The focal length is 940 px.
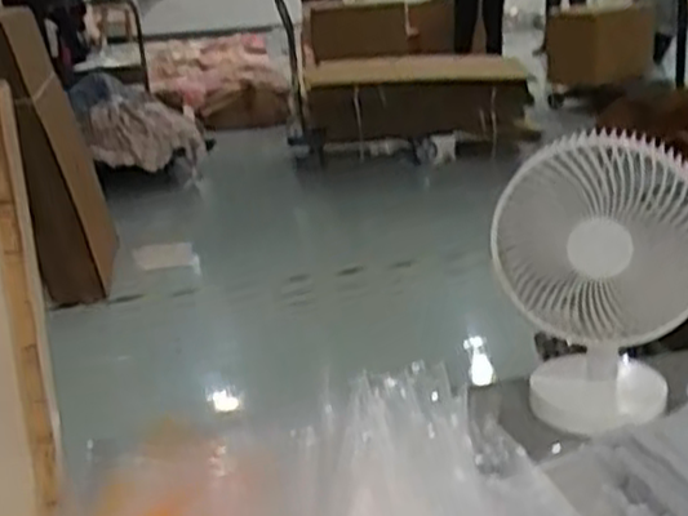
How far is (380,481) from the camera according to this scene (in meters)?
0.722

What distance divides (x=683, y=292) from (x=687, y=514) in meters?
0.203

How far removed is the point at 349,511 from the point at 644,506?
0.721 feet

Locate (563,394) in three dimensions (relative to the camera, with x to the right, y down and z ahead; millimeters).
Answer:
(212, 131, 908)

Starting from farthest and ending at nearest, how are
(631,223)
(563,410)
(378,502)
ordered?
(563,410)
(631,223)
(378,502)

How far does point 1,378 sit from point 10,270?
0.134 m

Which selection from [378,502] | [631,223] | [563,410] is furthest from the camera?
[563,410]

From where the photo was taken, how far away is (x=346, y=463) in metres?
0.751

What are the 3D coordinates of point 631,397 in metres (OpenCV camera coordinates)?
(0.268, 0.130, 0.876)

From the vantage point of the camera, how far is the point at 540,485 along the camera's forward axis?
73.1 centimetres

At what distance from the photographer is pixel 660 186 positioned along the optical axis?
0.771m

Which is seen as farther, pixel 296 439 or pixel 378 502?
pixel 296 439

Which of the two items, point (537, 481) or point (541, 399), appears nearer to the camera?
point (537, 481)

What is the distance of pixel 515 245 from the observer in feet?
2.791

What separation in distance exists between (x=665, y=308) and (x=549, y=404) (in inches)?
6.63

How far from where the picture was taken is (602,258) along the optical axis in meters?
0.790

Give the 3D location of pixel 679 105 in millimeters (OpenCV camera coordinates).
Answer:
(430, -196, 1205)

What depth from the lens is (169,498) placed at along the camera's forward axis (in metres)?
0.762

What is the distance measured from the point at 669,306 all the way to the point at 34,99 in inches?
86.61

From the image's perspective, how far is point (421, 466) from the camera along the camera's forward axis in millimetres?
731

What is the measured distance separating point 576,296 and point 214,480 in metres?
0.352

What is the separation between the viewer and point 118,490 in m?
0.792

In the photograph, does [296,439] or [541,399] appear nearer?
[296,439]
